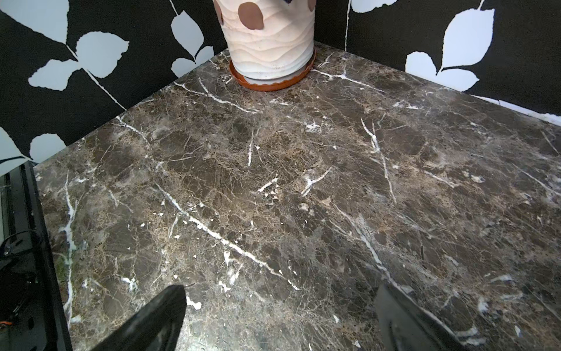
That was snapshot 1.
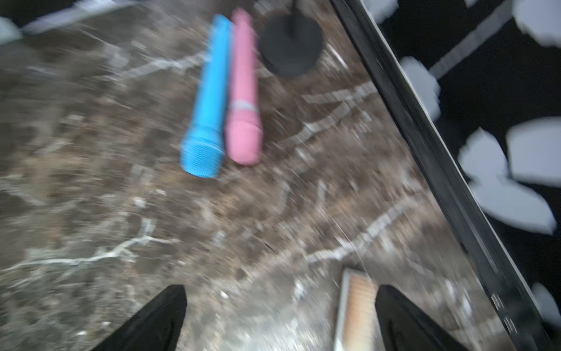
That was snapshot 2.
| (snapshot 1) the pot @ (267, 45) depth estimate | 370 millimetres |
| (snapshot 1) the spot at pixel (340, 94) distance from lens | 423 millimetres |
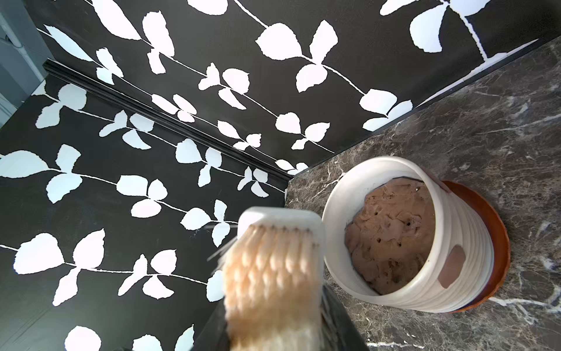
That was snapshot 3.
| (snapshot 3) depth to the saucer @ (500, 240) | 273 millimetres |
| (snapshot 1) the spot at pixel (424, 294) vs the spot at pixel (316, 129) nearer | the spot at pixel (424, 294) |
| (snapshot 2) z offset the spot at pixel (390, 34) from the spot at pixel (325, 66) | 50 millimetres |
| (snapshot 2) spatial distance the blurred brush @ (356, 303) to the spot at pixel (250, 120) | 261 millimetres |
